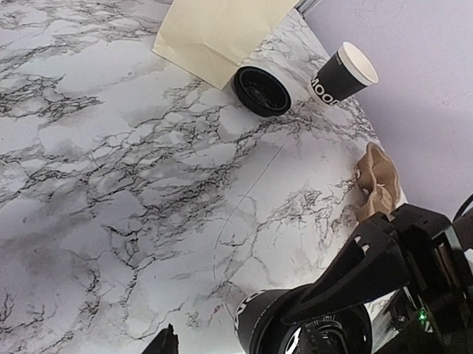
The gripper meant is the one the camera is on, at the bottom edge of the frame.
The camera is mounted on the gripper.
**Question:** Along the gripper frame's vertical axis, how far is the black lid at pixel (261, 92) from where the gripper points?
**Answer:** Up: 6.2cm

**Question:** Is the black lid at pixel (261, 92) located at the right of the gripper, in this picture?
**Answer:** Yep

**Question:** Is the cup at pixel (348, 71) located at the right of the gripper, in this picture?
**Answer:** Yep

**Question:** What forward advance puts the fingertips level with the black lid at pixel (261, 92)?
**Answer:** 35.2cm

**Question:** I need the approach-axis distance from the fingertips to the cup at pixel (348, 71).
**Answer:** 38.3cm

